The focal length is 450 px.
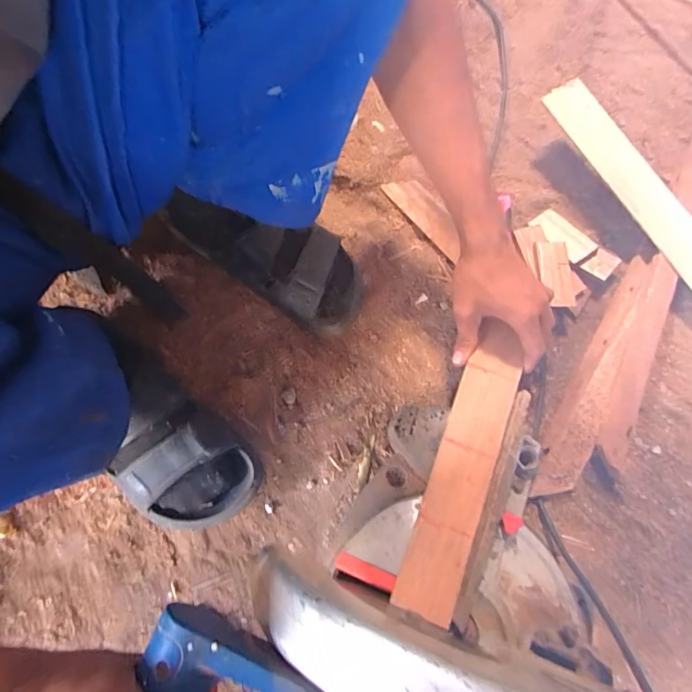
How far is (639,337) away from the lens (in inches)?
19.60

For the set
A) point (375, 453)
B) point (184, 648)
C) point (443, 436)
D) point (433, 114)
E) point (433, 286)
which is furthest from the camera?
point (433, 286)

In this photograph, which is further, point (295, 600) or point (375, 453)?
point (375, 453)

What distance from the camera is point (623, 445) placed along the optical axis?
0.466m

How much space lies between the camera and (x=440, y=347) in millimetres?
526

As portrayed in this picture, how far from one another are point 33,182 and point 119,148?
6.2 cm

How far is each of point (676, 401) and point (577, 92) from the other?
38.8 centimetres

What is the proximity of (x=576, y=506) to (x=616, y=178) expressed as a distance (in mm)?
378

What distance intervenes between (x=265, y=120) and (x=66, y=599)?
0.471 metres

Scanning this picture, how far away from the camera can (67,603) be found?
43.5 centimetres

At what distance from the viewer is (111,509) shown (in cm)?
45.9

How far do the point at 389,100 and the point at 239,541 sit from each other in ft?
1.457

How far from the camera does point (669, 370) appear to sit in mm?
517

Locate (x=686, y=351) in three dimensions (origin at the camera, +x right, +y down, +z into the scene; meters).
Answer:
(0.390, 0.007, 0.516)

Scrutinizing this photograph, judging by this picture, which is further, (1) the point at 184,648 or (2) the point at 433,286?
(2) the point at 433,286

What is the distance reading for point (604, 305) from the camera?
0.539 meters

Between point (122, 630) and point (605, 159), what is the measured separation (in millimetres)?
727

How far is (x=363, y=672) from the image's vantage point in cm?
22.2

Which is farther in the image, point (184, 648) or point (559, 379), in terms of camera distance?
point (559, 379)

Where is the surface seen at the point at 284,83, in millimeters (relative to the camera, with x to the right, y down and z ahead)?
(-35, -150, 257)

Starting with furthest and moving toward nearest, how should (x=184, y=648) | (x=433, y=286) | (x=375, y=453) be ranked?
1. (x=433, y=286)
2. (x=375, y=453)
3. (x=184, y=648)

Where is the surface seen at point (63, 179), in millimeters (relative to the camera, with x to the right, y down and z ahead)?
(-197, -116, 315)

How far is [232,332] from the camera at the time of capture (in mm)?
514
